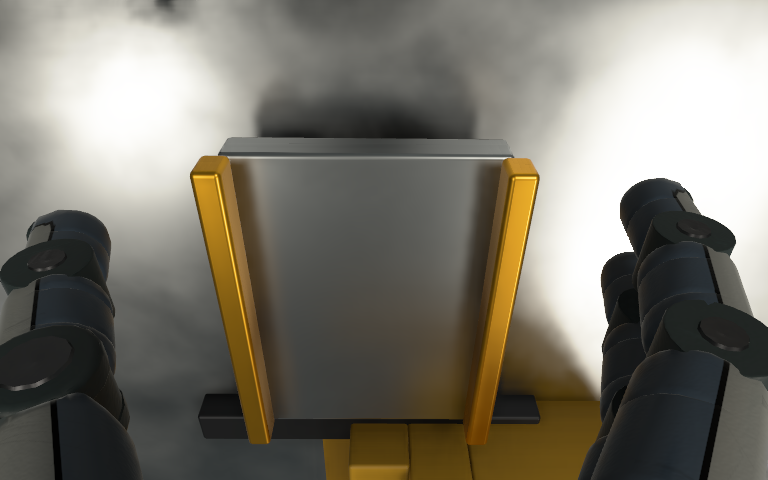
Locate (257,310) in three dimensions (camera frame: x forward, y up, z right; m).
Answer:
(0.212, -0.029, -0.051)

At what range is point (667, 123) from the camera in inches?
7.73

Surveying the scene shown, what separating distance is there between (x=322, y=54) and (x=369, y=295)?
0.092 m

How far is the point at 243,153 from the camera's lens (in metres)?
0.173

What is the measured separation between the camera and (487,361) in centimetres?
20.9

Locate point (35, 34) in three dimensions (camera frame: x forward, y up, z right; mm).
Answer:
(178, 70, -119)

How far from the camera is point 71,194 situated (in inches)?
8.38

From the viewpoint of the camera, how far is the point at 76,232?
10.7 cm

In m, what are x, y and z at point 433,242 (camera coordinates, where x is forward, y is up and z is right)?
(0.193, -0.001, 0.018)

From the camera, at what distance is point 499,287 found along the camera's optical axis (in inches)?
7.36

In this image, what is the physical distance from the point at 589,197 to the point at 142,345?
22.3 cm

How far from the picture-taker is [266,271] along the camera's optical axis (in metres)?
0.200

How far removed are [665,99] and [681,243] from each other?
127mm

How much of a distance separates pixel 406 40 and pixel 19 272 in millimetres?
135

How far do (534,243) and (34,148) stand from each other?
0.206 meters

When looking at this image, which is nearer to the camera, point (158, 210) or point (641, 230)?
point (641, 230)

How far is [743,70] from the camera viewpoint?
0.608 feet

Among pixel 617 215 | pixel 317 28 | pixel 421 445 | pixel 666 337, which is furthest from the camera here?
pixel 421 445

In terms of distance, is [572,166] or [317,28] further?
[572,166]

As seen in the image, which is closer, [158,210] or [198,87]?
[198,87]

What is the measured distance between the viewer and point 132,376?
0.902 feet

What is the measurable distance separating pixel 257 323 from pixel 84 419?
0.145 metres

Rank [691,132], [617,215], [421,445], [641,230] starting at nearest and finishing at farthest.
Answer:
[641,230], [691,132], [617,215], [421,445]
